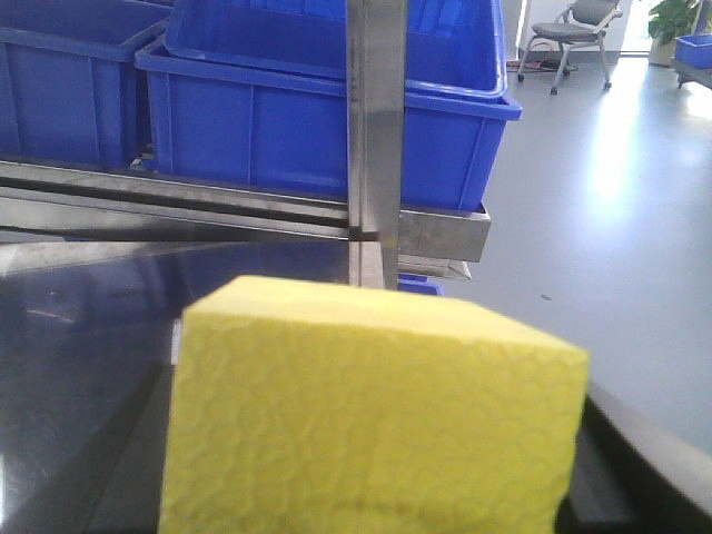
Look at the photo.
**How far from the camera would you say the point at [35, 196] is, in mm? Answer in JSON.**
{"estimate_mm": 696}

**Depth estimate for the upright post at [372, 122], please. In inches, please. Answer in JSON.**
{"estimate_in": 24.2}

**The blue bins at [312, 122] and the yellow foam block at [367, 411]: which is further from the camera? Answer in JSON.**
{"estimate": "blue bins"}

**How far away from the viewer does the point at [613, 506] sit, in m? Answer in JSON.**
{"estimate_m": 0.079}

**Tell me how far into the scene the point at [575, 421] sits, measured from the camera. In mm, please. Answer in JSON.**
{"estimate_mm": 77}

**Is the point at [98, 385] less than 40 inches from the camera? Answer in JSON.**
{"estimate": true}

